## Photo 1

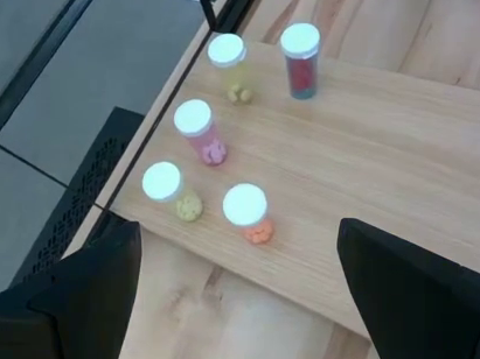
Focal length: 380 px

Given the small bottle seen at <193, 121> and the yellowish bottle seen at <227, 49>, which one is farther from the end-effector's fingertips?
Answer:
The yellowish bottle
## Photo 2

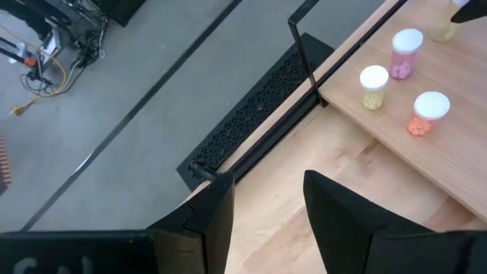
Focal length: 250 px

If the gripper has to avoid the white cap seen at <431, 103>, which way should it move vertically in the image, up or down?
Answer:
Down
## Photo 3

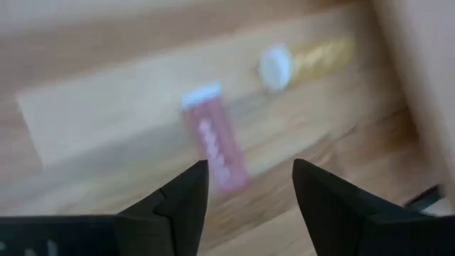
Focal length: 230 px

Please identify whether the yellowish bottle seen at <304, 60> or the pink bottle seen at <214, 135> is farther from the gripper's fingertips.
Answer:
The yellowish bottle
